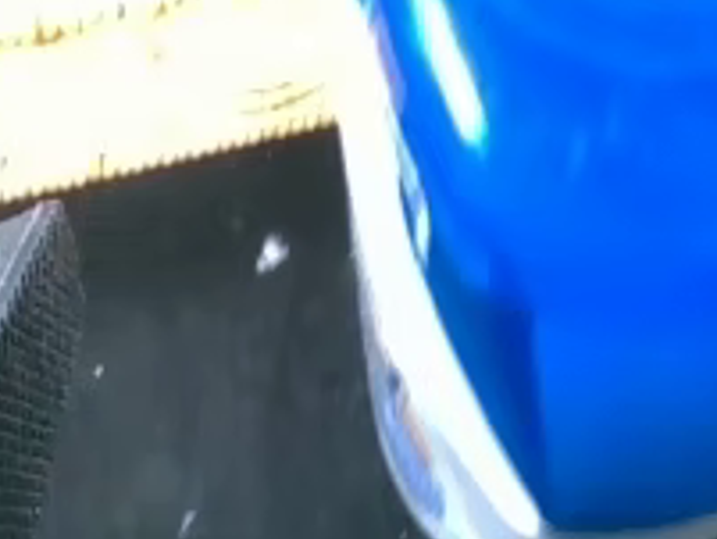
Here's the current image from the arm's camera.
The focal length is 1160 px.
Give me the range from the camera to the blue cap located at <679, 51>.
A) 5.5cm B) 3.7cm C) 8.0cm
A
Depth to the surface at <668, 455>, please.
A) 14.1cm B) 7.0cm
B
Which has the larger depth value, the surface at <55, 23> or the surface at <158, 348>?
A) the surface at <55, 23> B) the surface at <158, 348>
B
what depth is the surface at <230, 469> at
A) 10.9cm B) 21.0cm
B
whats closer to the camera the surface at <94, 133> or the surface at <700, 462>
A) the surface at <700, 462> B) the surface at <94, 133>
A
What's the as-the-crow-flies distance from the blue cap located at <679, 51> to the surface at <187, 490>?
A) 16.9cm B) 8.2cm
A
